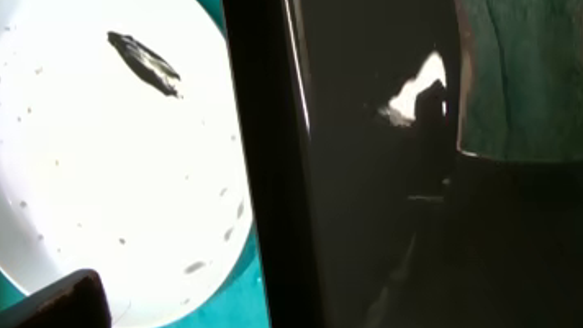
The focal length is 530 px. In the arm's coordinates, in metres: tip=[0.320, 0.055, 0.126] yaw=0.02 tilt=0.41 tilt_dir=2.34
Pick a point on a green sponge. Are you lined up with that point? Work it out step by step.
Green sponge: pixel (531, 25)
Where the gripper would land: (449, 148)
Gap right in the picture ≈ 0.029 m
Gap up in the picture ≈ 0.049 m
Picture right, in the arm's axes = (cos(yaw), sin(yaw)) = (cos(0.02), sin(0.02)) = (1.000, 0.020)
Picture up, in the arm's axes = (-sin(yaw), cos(yaw)) = (-0.020, 1.000)
Move = gap right × picture right + gap up × picture up = 0.029 × (1.000, 0.020) + 0.049 × (-0.020, 1.000) = (0.028, 0.050) m
New position = tip + move = (0.320, 0.055) + (0.028, 0.050) = (0.348, 0.105) m
Length of the move = √(0.028² + 0.050²) = 0.057 m
Lined up (within 0.02 m)? 0.057 ≥ 0.02, so no
